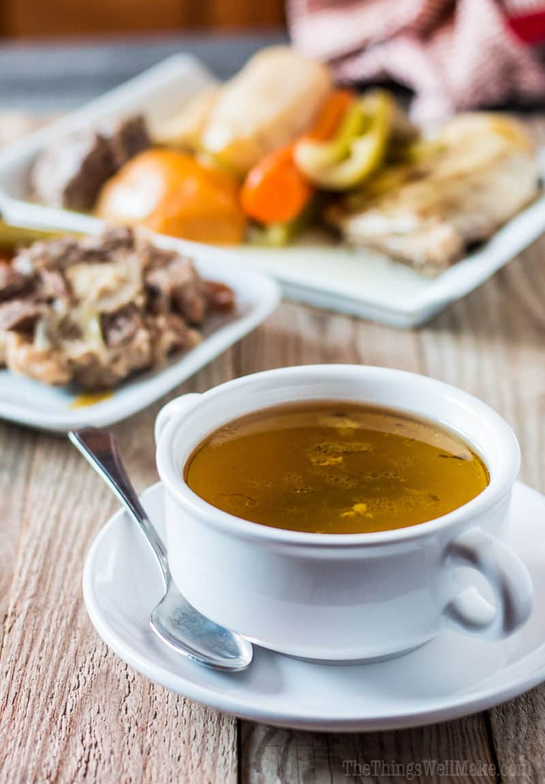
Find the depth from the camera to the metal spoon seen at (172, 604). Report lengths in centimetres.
About 43 centimetres.
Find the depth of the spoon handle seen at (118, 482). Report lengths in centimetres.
About 47 centimetres.
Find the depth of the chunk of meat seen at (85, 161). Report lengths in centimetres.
About 75 centimetres.
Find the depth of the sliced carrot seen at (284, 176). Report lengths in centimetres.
About 73 centimetres.
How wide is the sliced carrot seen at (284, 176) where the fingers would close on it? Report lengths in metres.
Maybe 0.03 metres.
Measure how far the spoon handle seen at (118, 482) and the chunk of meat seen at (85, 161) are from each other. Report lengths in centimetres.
roughly 32 centimetres
